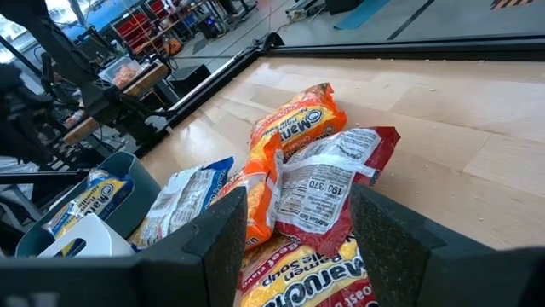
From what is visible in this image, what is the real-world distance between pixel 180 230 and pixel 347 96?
365 millimetres

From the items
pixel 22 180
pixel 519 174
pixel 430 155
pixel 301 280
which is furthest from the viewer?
pixel 22 180

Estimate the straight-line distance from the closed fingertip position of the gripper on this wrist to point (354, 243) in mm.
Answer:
84

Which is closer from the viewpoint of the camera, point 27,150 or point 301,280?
point 301,280

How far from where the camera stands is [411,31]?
7.089ft

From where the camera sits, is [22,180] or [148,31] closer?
[22,180]

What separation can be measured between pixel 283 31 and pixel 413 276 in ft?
14.096

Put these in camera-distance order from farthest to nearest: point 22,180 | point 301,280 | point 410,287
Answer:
point 22,180, point 301,280, point 410,287

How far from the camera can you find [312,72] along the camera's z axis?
517 millimetres

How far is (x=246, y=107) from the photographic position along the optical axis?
560 millimetres

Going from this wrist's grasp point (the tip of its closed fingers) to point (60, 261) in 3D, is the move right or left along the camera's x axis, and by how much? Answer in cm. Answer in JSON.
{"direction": "left", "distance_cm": 3.8}

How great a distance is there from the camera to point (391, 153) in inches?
8.55

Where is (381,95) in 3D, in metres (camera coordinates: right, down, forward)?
(0.141, -0.073, 0.354)

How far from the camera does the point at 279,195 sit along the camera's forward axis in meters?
0.229

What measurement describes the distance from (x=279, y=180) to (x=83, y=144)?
7.207 feet

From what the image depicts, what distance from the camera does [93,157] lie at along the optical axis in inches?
79.22

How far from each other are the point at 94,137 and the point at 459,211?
7.553 feet

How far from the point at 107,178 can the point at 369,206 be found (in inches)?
17.15

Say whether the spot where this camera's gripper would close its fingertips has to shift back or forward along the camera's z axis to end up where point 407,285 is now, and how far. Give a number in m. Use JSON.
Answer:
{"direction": "back", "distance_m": 0.041}

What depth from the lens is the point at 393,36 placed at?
2.287 m

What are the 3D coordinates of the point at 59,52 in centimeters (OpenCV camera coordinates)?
(-42.8, -20.2, 55.4)

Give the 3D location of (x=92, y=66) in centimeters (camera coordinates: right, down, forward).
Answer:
(-40.0, -19.2, 61.5)

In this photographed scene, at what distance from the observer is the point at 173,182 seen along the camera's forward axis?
383mm

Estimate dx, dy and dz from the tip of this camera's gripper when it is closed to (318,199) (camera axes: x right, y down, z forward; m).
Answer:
(0.025, 0.016, 0.096)

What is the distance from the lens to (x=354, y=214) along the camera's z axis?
9.9cm

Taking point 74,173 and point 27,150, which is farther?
point 74,173

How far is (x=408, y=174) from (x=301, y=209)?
0.112m
